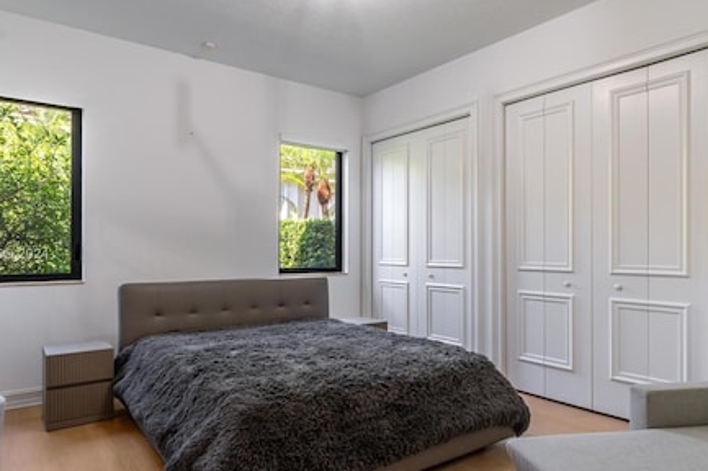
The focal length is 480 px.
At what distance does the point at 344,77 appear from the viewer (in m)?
4.70

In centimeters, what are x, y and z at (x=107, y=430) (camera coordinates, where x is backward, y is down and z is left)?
(-297, 121, 152)

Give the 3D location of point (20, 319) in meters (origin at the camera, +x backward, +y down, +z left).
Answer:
(-3.40, 0.59, 2.32)

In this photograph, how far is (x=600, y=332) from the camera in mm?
3230

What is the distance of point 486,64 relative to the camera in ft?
13.2

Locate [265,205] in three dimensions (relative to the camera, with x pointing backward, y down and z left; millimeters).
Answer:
(-4587, -277, 826)

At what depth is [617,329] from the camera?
10.3 ft

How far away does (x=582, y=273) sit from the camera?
334 cm

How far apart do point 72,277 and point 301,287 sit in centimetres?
179

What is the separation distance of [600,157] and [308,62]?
8.27 feet

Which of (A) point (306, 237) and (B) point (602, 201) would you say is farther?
(A) point (306, 237)

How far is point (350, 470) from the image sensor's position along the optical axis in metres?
2.00

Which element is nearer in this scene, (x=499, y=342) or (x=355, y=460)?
(x=355, y=460)

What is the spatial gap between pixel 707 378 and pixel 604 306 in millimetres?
707

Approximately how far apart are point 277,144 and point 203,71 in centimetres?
89

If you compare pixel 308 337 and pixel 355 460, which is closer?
pixel 355 460

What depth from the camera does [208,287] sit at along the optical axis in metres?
3.92

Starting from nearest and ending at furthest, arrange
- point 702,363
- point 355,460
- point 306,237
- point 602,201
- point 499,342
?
point 355,460, point 702,363, point 602,201, point 499,342, point 306,237

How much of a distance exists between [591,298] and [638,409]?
4.14 ft

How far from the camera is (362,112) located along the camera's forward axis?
531 cm

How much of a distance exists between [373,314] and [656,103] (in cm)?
314

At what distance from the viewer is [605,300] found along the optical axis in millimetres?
3210

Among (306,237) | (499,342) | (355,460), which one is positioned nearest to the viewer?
(355,460)
